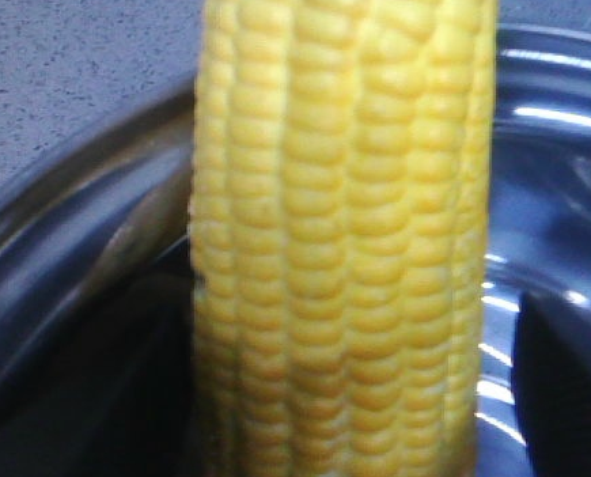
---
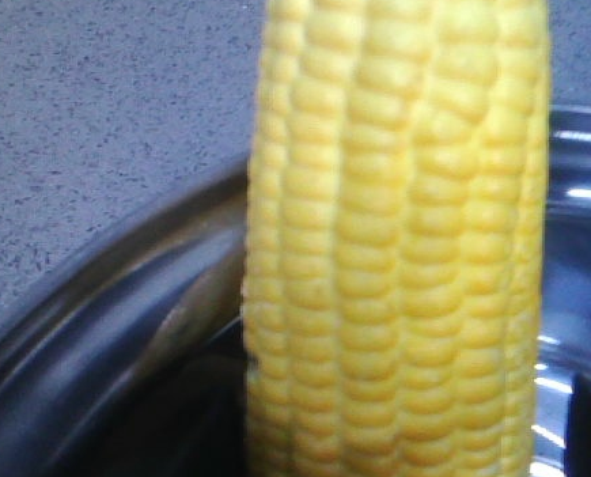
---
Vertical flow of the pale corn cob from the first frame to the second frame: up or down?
Down.
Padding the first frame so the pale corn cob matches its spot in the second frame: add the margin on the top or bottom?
Top.
